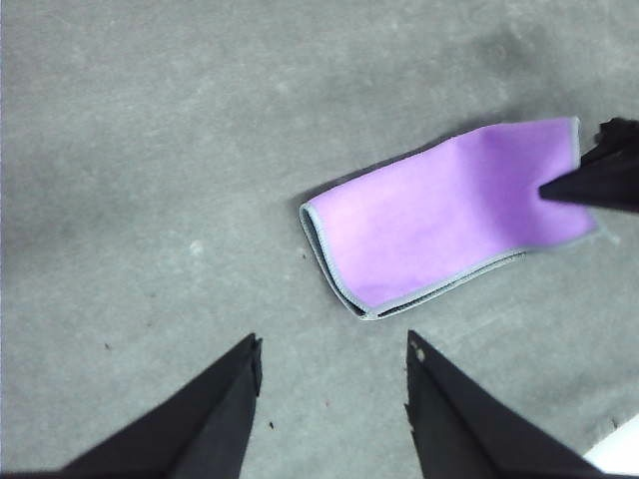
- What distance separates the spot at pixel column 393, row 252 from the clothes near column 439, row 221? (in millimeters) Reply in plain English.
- Going straight from the spot at pixel column 393, row 252 to the clothes near column 439, row 221 covers 51 mm.
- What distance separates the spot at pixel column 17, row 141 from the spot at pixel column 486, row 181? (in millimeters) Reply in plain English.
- Going straight from the spot at pixel column 17, row 141 to the spot at pixel column 486, row 181 covers 357 mm.
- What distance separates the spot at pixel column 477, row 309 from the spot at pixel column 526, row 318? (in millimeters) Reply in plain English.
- Going straight from the spot at pixel column 477, row 309 to the spot at pixel column 526, row 318 covers 52 mm.
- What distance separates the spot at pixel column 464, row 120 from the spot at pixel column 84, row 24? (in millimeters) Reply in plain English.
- Going straight from the spot at pixel column 464, row 120 to the spot at pixel column 84, row 24 covers 315 mm.
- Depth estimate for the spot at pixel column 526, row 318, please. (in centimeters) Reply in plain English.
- The range from the camera to the spot at pixel column 526, row 318 is 40.9 cm.
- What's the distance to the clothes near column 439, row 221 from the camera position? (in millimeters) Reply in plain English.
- The distance from the camera to the clothes near column 439, row 221 is 377 mm.
